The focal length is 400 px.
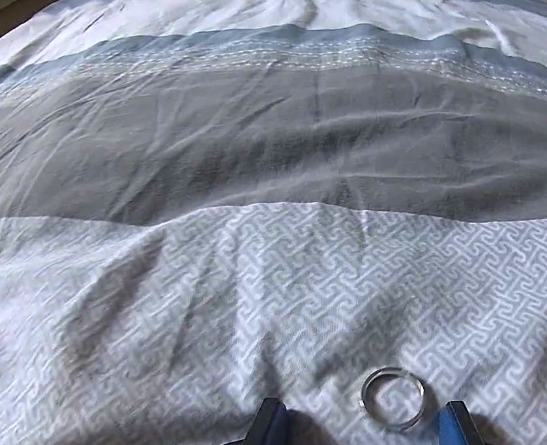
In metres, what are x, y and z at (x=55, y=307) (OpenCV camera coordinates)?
(-0.086, 0.027, 0.138)

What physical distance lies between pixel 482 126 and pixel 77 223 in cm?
22.5

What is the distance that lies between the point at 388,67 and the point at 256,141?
5.36 inches

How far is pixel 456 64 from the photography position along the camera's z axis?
0.293 meters

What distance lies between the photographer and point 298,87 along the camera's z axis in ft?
0.826

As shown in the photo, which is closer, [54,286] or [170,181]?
[54,286]

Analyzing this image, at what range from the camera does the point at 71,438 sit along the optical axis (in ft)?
0.334

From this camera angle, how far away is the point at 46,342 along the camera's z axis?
0.127m

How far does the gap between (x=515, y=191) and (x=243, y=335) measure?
0.476ft

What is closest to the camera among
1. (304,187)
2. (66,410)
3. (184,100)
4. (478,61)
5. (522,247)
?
(66,410)

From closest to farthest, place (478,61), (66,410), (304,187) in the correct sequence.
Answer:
(66,410) → (304,187) → (478,61)

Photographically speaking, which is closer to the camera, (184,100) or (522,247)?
(522,247)

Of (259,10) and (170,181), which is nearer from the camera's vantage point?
(170,181)

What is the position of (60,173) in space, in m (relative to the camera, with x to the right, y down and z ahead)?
(-0.120, -0.032, 0.202)

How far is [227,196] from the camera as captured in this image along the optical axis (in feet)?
0.577

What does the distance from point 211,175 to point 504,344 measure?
0.143 m

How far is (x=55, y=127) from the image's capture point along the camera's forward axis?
0.245 meters

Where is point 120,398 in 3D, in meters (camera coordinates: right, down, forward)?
(-0.051, 0.052, 0.112)

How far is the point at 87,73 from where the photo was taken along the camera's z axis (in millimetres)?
316

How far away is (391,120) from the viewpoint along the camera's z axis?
21.6 centimetres

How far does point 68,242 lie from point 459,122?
0.216 m

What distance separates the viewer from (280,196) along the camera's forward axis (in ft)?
0.569

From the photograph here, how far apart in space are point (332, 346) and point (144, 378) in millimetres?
62
